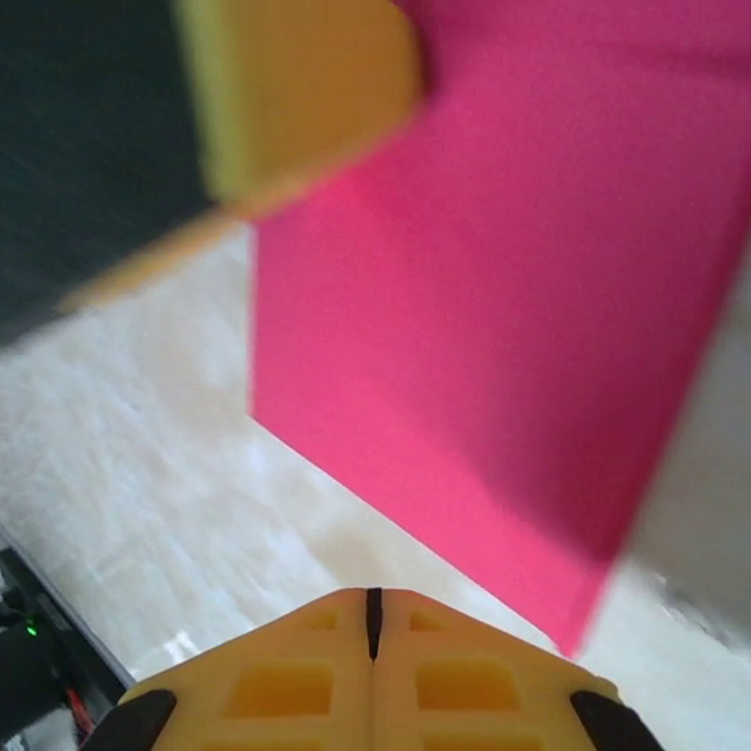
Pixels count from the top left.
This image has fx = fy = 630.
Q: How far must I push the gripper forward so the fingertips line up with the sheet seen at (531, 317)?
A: 22 mm.
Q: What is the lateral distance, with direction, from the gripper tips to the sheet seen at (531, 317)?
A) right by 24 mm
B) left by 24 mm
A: A
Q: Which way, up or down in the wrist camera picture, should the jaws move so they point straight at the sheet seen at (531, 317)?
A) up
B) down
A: A
